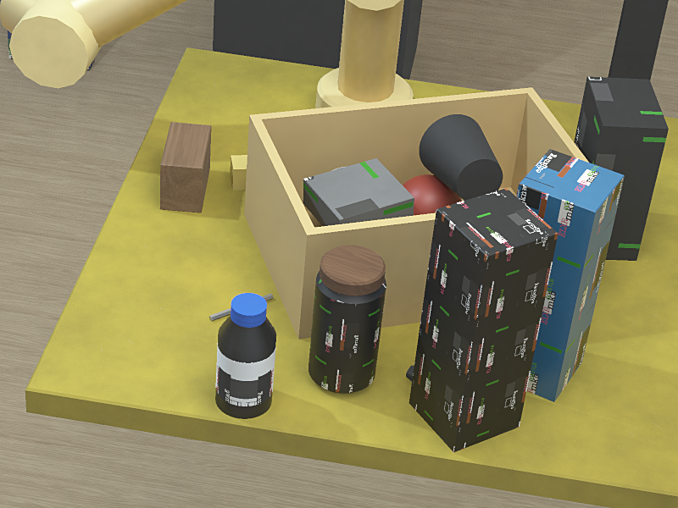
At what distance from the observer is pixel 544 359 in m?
1.384

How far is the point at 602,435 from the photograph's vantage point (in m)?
1.375

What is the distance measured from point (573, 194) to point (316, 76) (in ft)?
1.958

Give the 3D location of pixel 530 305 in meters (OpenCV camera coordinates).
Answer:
(0.157, 0.042, 1.282)

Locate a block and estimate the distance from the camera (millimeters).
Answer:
(185, 167), 1559 millimeters

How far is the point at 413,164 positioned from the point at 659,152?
25.5cm

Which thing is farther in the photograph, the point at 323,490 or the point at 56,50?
the point at 323,490

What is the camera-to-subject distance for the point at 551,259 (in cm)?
126.1

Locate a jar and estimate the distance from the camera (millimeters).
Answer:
[347, 318], 1333 millimeters

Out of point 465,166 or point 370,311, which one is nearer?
point 370,311

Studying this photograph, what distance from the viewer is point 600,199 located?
1.292 m

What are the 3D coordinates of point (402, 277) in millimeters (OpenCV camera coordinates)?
(58, 21, 1439)

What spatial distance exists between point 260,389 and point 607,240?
0.326 metres

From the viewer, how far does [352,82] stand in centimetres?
171.3

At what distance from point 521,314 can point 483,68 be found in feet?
7.932

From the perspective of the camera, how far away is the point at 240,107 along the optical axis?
1.759 meters

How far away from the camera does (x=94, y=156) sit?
127.12 inches

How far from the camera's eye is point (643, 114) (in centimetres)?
150.6

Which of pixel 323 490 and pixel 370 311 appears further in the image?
pixel 323 490
